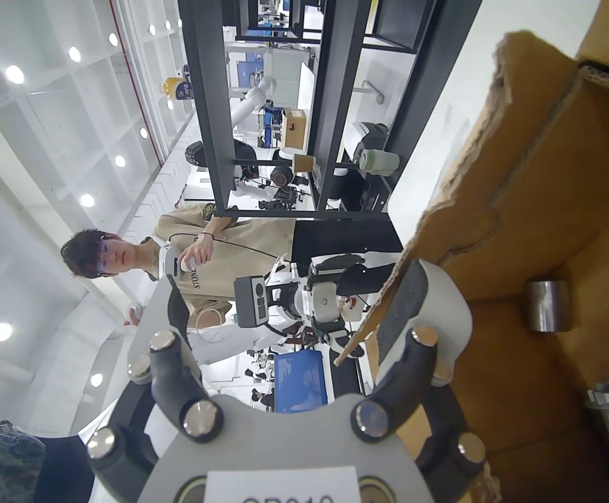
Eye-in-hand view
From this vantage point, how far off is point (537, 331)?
24.0 cm.
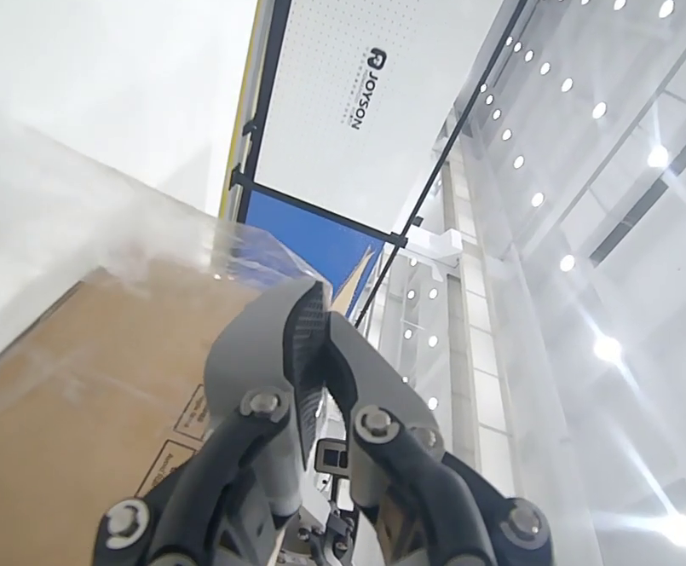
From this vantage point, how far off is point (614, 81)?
551.8 cm.
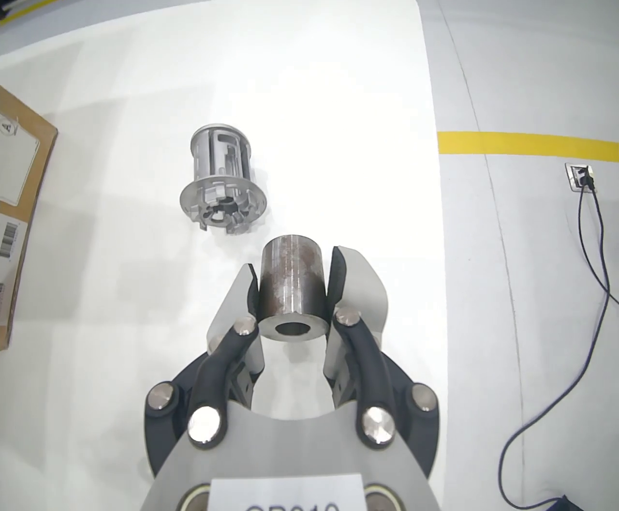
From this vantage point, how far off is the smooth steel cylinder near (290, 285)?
10.5 cm.
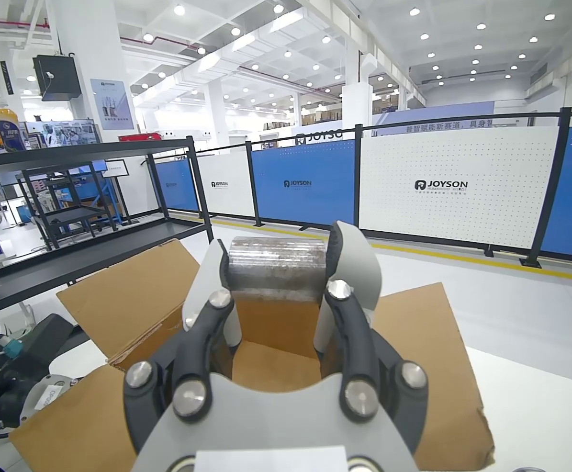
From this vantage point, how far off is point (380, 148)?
223.8 cm.
